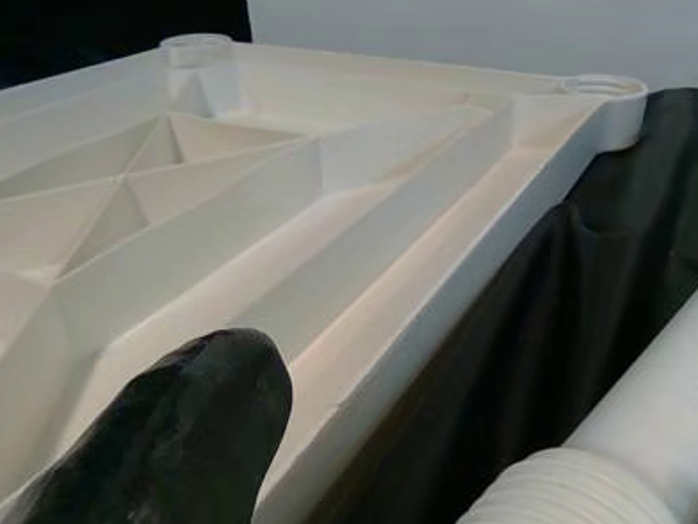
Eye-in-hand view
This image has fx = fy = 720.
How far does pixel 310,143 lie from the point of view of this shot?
34.2 centimeters
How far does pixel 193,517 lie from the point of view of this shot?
7.2 centimeters
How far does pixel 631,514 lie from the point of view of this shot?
11.8 centimeters
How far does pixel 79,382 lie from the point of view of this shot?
21.2 centimeters
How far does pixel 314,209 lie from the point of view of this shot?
33.0 centimeters
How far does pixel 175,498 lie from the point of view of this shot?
6.8 centimeters
